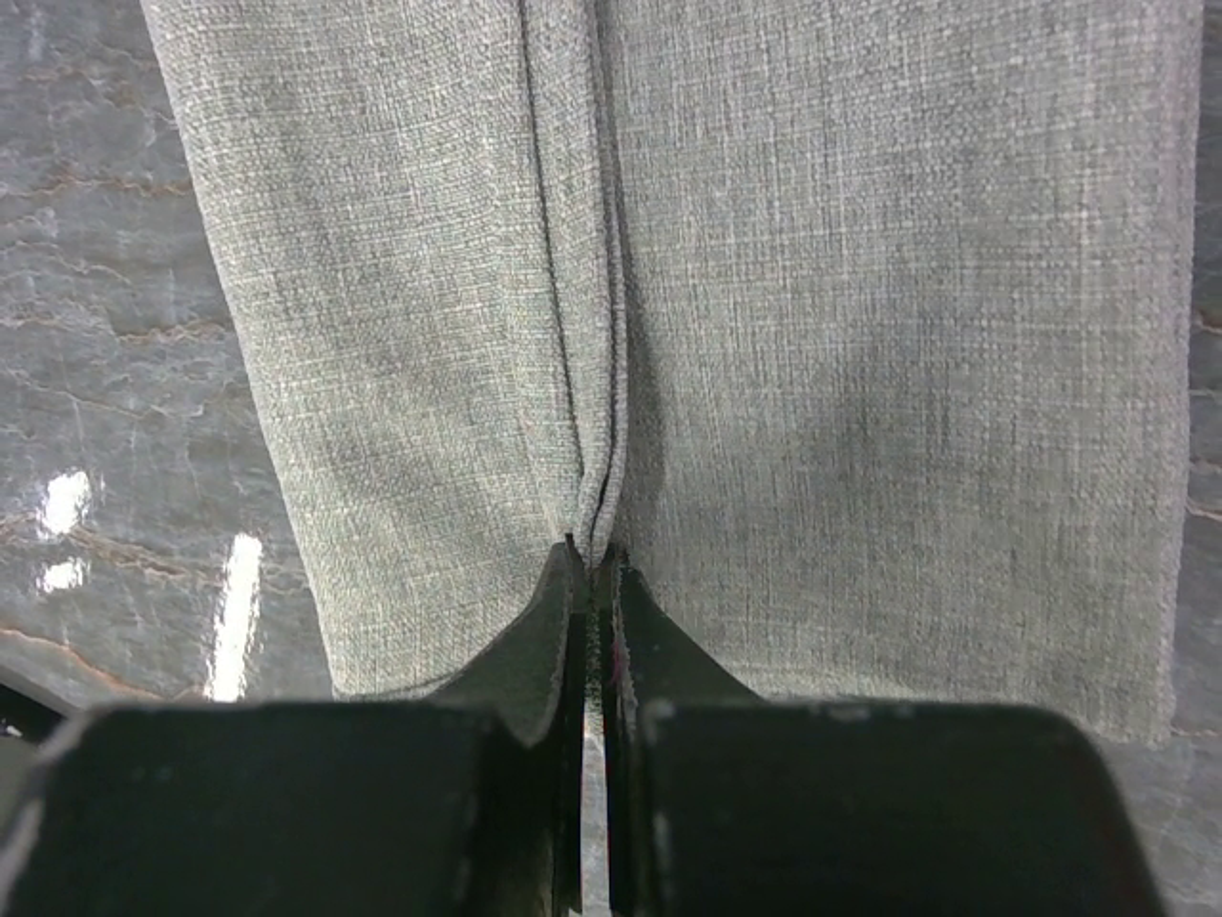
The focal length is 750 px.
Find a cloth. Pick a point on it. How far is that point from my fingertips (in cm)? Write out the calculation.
Where the fingertips would meet: at (597, 565), depth ≈ 14.9 cm
Cloth: at (871, 239), depth ≈ 12.0 cm
Forward = object depth - fingertip depth = 12.0 - 14.9 = -2.9 cm
Right of the fingertips ≈ 4.5 cm
Down from the fingertips ≈ -5.6 cm
Distance = √(forward² + right² + down²) = √((-2.9)² + 4.5² + (-5.6)²) = 7.7 cm
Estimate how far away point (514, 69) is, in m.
0.124
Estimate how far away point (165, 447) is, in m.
0.183
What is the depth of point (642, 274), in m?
0.131
